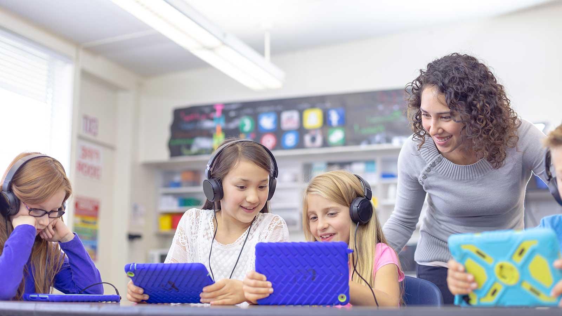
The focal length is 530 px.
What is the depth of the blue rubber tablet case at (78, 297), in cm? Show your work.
Edge pixels: (24, 297), (120, 297)
Actual span ≈ 24.5 cm
Span in pixels = 120 - 24 = 96 px
Distance from the camera = focal length * actual span / span in pixels = 530 * 24.5 / 96 = 135.3 cm
